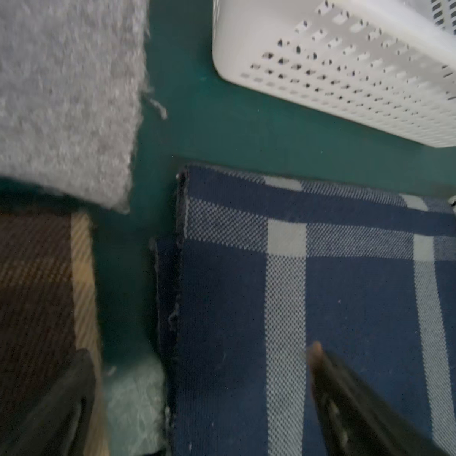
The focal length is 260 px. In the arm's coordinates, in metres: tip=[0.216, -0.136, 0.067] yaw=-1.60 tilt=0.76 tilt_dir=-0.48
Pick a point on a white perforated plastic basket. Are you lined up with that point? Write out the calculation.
White perforated plastic basket: pixel (364, 60)
Going straight down, the gripper lands at: (176, 342)
Offset right in the picture ~ 0.087 m
Offset up in the picture ~ 0.139 m
Picture right, in the arm's axes = (cos(yaw), sin(yaw)) = (cos(-1.60), sin(-1.60)) = (-0.029, -1.000)
Picture up, in the arm's axes = (-sin(yaw), cos(yaw)) = (1.000, -0.029)
Move = offset right * picture right + offset up * picture up = 0.087 * (-0.029, -1.000) + 0.139 * (1.000, -0.029) = (0.136, -0.091) m
New position = tip + move = (0.216, -0.136) + (0.136, -0.091) = (0.352, -0.227) m
Length of the move = sqrt(0.136**2 + (-0.091)**2) = 0.164 m
Lined up (within 0.02 m)? 0.164 >= 0.02, so no
